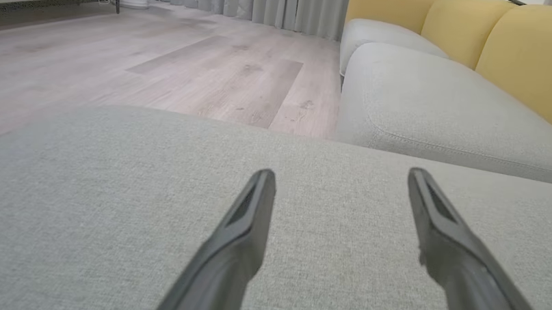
<question>If I drew a straight line from the grey seat cushion at (38, 246) to the spot at pixel (63, 76), how long would it be?
(1) 88.0 centimeters (2) 52.9 centimeters (3) 146.3 centimeters</question>
<answer>(3)</answer>
<question>If I drew a straight line from the spot at pixel (414, 42) to the spot at pixel (531, 59), how long would it be?
(1) 137.5 centimeters (2) 77.5 centimeters (3) 43.7 centimeters (4) 24.6 centimeters</question>
<answer>(2)</answer>
<question>If I drew a straight line from the spot at pixel (527, 212) to the spot at pixel (507, 83), how long would it be?
(1) 108.2 centimeters (2) 55.5 centimeters (3) 28.5 centimeters</question>
<answer>(1)</answer>
<question>If I drew a straight line from the spot at pixel (263, 158) to the spot at pixel (518, 54), how long would it be?
(1) 124.3 centimeters (2) 236.1 centimeters (3) 448.7 centimeters</question>
<answer>(1)</answer>
<question>is the grey seat cushion at (38, 246) closer than 15 centimeters to the camera
(1) Yes (2) No</question>
<answer>(2)</answer>
<question>Depth of the spot at pixel (518, 54) from the viewer?
(1) 410.8 centimeters (2) 110.2 centimeters (3) 212.8 centimeters (4) 57.1 centimeters</question>
<answer>(2)</answer>
